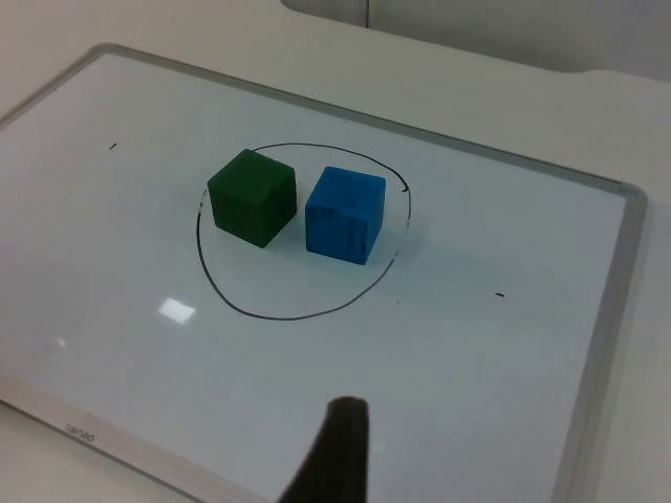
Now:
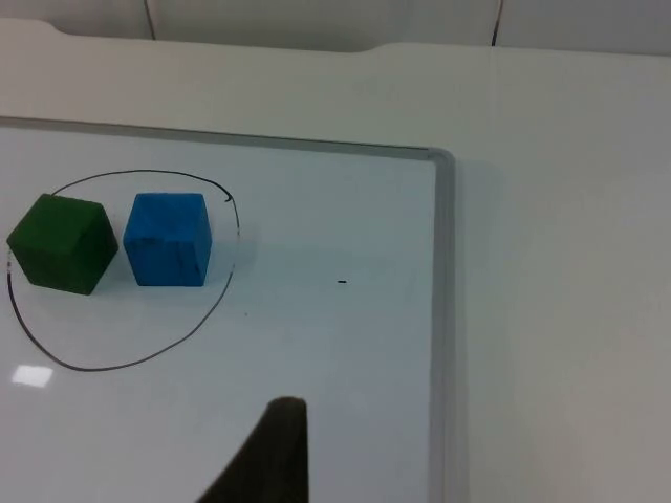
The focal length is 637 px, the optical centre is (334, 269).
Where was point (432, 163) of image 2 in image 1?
[622, 199]
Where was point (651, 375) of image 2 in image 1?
out of view
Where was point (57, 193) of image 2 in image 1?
[256, 150]
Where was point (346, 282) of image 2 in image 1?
[503, 296]
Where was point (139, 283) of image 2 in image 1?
[308, 248]
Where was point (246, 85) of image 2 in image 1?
[446, 85]
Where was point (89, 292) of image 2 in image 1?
[263, 246]
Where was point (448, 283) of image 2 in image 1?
[612, 323]
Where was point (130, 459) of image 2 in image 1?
[268, 403]
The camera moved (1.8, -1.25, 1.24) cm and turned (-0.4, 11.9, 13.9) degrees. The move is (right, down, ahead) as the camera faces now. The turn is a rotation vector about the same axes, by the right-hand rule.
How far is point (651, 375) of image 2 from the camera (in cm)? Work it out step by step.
In image 1: out of view, so can't triangulate
Depth ≈ 44.0 cm
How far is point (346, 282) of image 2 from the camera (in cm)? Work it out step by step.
In image 1: (503, 296)
Lens distortion: small
Corrected for the turn = (503, 296) rotated by (0.4, -11.9, -13.9) degrees = (369, 266)
Disparity in x = 369 - 346 = 23 px
Pixels from centre = 369 - 334 = 35 px
Depth = (focal length × move right - pixels from centre × move ahead) / disparity = (637 × 1.8 - 35 × 1.24) / 23 = (1146.6 - 43.4) / 23 = 1103.2 / 23 = 48.0 cm
